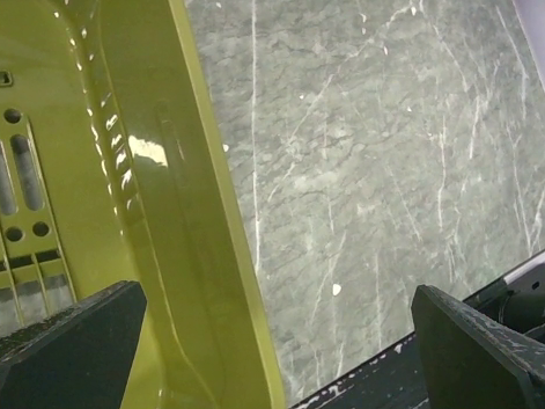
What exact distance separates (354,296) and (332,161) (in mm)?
128

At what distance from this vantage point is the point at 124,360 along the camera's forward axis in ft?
0.449

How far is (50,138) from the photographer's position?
34.7 cm

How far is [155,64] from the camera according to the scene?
0.268 meters

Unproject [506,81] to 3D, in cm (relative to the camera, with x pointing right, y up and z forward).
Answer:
(29.8, 15.6, 63.0)

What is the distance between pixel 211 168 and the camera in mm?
238

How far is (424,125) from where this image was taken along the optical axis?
0.545 m

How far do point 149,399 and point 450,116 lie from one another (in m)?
0.437

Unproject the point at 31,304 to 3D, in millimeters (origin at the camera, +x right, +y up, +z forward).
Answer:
(-154, -64, 323)

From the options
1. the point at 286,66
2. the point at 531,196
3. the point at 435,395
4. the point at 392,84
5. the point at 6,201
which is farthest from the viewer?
the point at 531,196

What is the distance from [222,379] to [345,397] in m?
0.203

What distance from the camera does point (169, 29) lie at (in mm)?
248

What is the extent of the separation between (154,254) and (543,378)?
11.04 inches

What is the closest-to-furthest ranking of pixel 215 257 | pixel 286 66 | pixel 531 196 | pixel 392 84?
pixel 215 257, pixel 286 66, pixel 392 84, pixel 531 196

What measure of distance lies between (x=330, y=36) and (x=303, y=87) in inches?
2.75

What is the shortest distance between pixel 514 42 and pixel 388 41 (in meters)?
0.224

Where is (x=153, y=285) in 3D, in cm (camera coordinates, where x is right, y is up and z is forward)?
(-7.9, -5.5, 33.6)

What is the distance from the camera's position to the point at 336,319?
445 millimetres

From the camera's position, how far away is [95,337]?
0.386ft

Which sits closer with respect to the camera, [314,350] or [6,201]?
[6,201]

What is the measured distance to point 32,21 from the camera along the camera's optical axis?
35.8 cm

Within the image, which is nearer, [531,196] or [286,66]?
[286,66]

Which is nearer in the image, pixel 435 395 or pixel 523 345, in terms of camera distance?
pixel 523 345
